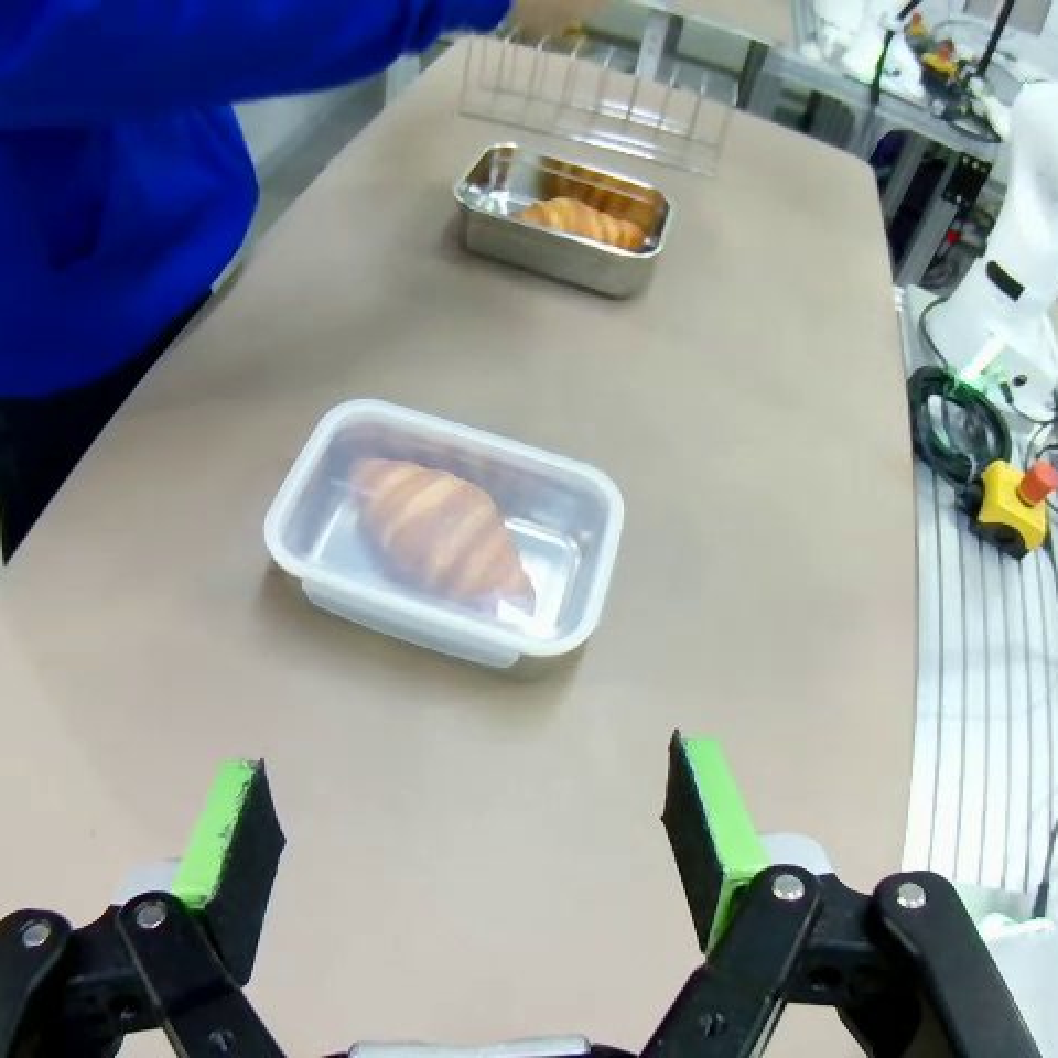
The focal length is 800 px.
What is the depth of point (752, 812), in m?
0.428
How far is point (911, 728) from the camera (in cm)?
46.6
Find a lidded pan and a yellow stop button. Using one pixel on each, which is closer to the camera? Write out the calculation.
Lidded pan: pixel (300, 541), depth ~ 47.7 cm
Yellow stop button: pixel (1015, 499), depth ~ 70.7 cm
Comparison: 47.7 < 70.7
Answer: lidded pan
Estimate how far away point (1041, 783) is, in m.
0.594
